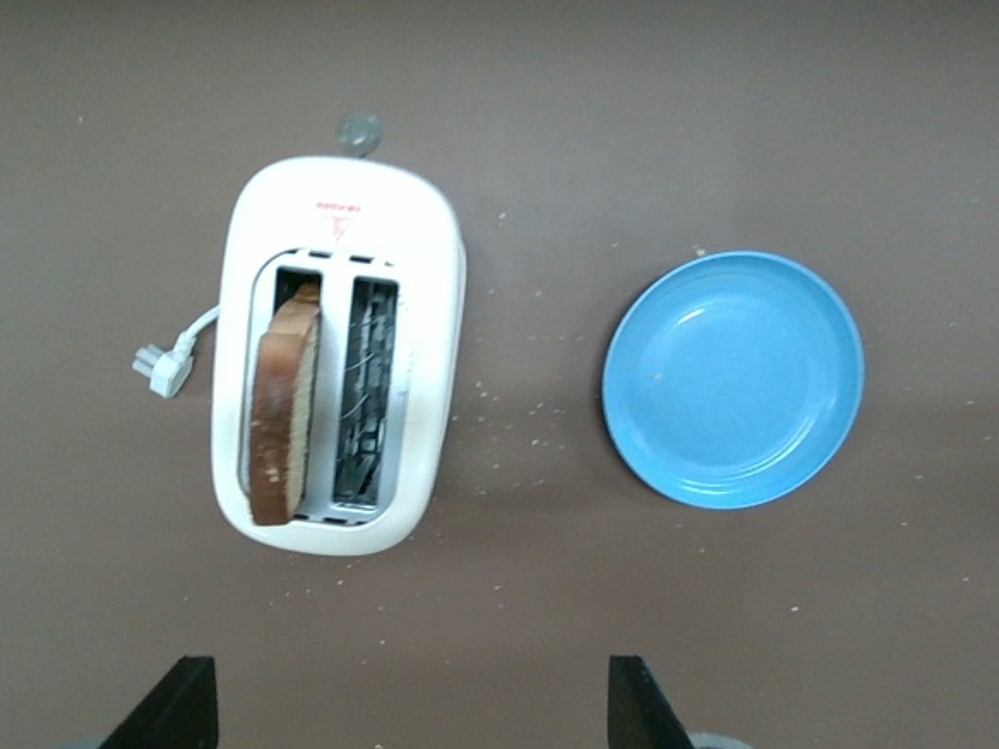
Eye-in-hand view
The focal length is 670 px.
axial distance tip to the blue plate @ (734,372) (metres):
0.362
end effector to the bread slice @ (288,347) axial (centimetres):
14.2
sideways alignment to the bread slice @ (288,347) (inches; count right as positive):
-2.6
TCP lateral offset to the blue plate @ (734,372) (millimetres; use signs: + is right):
227
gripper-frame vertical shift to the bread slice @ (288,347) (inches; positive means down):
-3.2
